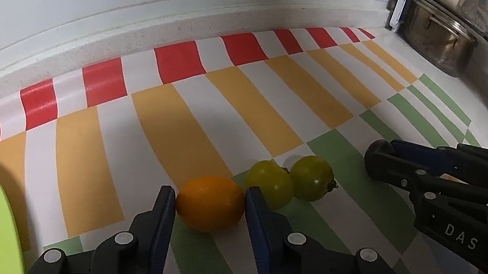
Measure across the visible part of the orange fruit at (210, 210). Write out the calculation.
Actual span: about 2.8 cm
Edges: (210, 176), (210, 232)
Span in the image = 232 - 176 = 56 px
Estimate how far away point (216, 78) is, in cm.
22.6
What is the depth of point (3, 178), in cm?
13.7
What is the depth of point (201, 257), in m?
0.119
